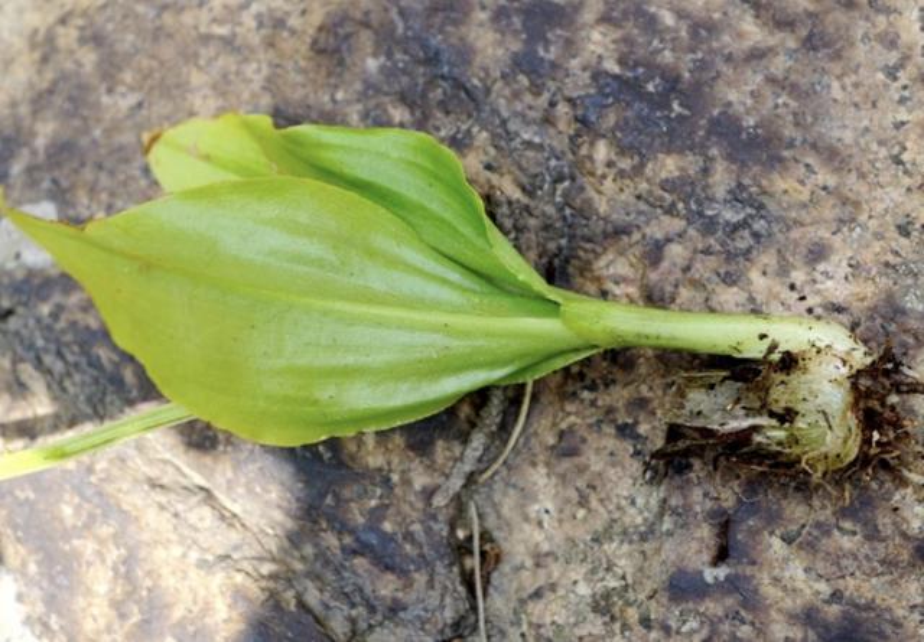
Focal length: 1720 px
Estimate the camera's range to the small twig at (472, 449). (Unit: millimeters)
371 mm
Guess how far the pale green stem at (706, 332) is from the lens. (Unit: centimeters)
34.3 cm
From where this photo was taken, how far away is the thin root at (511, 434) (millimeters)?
370 mm
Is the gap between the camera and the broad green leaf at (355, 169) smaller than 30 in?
Yes
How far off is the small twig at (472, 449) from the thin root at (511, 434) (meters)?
0.009 m
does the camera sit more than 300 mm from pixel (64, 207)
Yes
